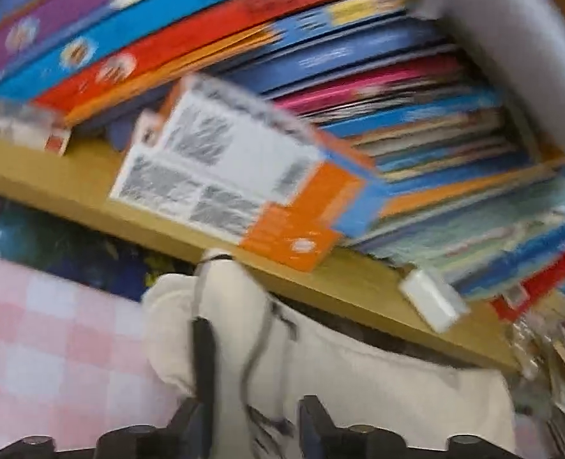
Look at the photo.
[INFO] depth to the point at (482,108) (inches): 13.5
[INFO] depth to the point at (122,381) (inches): 8.8
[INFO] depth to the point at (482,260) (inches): 16.5
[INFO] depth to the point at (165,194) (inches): 10.6
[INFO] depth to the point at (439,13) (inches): 10.2
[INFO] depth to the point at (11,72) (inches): 10.0
